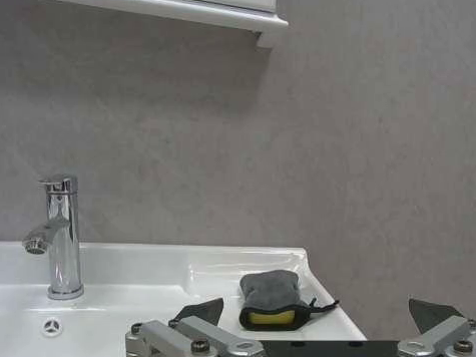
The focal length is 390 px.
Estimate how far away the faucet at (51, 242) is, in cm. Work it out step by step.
Actual size ≈ 19.1 cm
Edges: (47, 177), (55, 299)
Size in the image = √((55 − 47)² + (299 − 177)²) = 122 px
Depth = focal length × actual size / size in the image = 390 × 19.1 / 122 = 61.1 cm
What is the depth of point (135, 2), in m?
0.540
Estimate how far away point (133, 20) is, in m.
0.641
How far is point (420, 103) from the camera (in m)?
0.788
